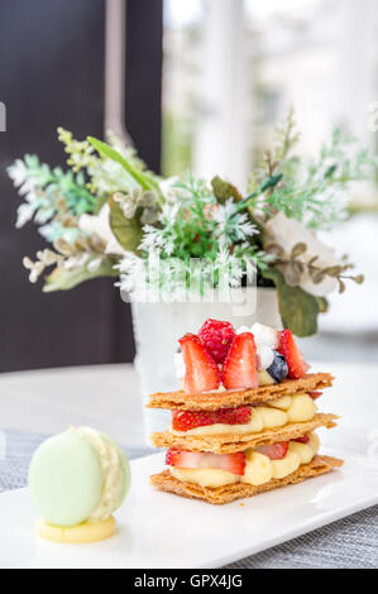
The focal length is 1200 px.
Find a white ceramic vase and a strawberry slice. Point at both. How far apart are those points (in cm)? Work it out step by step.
White ceramic vase: at (172, 327), depth ≈ 69.8 cm
Strawberry slice: at (206, 460), depth ≈ 60.3 cm
Difference in the image plane ≈ 6.7 cm
Depth difference = 69.8 - 60.3 = 9.5 cm
Distance = sqrt(difference in the image plane^2 + depth difference^2) = sqrt(6.7^2 + 9.5^2) = 11.6 cm
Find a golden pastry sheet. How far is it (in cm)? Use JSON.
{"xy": [242, 487], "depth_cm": 59.5}
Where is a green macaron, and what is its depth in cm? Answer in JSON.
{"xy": [77, 477], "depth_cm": 52.3}
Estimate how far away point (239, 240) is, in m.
0.690
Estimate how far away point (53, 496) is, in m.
0.523
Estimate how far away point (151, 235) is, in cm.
65.9
